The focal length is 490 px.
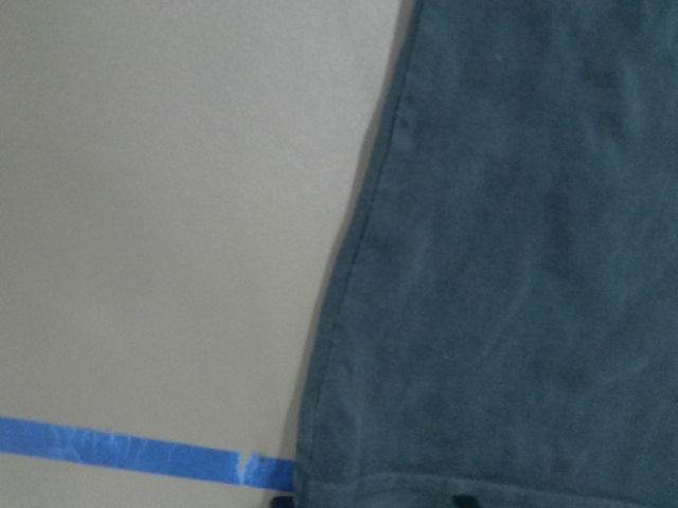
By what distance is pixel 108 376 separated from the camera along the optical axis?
13.4 cm

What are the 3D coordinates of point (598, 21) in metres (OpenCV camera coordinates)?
(0.076, -0.069, 0.144)

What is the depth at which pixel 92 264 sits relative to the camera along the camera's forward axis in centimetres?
13.0

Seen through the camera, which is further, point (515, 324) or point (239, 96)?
point (515, 324)

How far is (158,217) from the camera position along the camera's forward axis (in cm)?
13.1

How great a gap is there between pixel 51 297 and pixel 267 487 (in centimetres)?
8.1

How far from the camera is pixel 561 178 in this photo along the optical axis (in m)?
0.15

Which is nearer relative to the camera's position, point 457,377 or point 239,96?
point 239,96

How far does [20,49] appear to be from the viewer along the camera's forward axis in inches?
4.73

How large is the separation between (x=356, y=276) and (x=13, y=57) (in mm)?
103

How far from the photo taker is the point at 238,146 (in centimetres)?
13.3

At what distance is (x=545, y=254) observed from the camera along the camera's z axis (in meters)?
0.15

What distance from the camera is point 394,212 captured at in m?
0.14

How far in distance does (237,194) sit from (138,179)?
0.03 m

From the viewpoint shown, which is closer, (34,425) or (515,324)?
(34,425)

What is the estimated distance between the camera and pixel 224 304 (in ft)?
0.45

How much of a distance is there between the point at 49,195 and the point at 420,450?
128 millimetres

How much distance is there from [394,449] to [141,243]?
9.7 centimetres

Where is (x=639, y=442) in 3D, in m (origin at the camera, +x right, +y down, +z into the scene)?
(0.103, 0.064, 0.169)

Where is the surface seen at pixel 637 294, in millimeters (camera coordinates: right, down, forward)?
(98, 13, 162)

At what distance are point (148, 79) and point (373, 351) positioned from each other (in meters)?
0.10
